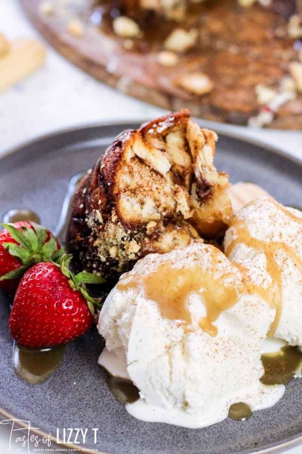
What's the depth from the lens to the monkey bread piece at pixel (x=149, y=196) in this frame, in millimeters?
344 mm or so.
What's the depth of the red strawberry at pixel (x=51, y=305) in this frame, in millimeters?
328 mm or so.
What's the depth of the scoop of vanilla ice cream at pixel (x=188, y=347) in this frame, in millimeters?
311 mm or so.
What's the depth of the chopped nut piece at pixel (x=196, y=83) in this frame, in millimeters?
506 mm or so.
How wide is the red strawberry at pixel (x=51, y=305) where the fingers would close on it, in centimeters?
It measures about 3.1 cm.
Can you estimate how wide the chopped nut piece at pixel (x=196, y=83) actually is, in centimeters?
Best guess: 1.2 cm.
